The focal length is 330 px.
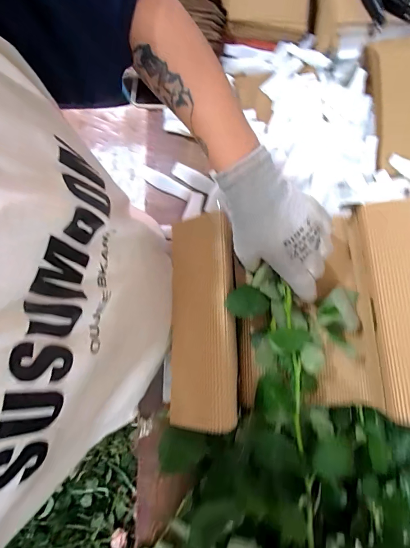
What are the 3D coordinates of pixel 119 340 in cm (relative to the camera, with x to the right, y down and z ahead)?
(-6.7, 5.0, 30.0)

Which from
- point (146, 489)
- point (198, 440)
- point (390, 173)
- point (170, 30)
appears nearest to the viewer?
point (170, 30)

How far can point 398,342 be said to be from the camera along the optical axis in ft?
1.094

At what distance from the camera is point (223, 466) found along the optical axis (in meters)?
0.358

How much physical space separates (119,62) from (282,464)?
15.98 inches

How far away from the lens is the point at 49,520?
1327 millimetres

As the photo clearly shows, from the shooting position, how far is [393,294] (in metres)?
0.336

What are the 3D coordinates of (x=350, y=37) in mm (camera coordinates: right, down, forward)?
(233, -378, 443)

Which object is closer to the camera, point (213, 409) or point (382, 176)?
point (213, 409)

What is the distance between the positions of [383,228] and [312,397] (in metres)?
0.196

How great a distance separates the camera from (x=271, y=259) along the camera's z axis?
0.314 metres

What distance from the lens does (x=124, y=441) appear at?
134.4 centimetres

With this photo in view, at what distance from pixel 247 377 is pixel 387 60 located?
0.509 m

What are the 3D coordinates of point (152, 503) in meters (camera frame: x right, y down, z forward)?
(-0.062, 0.300, 0.521)

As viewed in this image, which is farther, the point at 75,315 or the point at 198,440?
the point at 198,440

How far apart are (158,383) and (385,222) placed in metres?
0.380

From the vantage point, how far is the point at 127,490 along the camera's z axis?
1.324 metres

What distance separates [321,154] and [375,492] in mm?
415

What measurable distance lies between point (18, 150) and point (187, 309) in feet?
0.754

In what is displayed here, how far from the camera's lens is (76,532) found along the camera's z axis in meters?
1.327

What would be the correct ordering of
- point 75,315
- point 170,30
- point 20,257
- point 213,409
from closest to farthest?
point 20,257 → point 75,315 → point 170,30 → point 213,409

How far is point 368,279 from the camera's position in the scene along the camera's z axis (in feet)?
1.169

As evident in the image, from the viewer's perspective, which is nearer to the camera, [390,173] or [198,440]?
[198,440]
